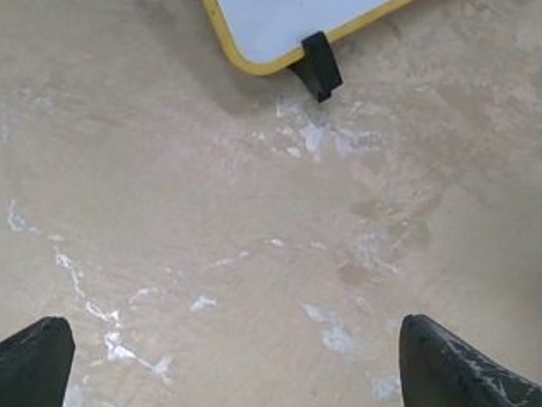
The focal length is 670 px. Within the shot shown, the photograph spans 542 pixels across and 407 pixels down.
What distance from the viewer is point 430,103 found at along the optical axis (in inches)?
15.43

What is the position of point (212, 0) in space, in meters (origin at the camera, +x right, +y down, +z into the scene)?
(-0.029, -0.101, 0.333)

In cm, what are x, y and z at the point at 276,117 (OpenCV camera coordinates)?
(0.3, -4.9, 37.9)

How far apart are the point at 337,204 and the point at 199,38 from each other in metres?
0.125

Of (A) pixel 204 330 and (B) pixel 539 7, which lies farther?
(B) pixel 539 7

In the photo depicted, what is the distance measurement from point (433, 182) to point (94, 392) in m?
0.215

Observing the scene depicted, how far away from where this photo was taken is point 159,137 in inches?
14.53

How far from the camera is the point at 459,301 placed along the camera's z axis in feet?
1.189

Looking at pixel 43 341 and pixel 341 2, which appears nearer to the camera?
pixel 43 341

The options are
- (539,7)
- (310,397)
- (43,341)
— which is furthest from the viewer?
(539,7)

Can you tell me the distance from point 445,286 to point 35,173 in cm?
23.1

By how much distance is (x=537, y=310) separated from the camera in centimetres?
36.6

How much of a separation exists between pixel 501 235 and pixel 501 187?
0.028 meters

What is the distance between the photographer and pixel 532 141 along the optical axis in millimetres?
393

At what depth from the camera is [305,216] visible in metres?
0.366

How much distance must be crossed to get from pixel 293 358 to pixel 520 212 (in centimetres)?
15.5

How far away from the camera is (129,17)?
0.386 m

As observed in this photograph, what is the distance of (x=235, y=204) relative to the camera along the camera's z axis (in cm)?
36.4

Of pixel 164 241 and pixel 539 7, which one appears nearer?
pixel 164 241

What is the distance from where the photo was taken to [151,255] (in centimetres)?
35.1

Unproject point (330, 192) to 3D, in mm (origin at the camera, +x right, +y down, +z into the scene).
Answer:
(33, -6, 371)

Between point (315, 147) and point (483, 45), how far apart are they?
0.414ft

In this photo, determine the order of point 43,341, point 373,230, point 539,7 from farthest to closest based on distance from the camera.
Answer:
point 539,7, point 373,230, point 43,341
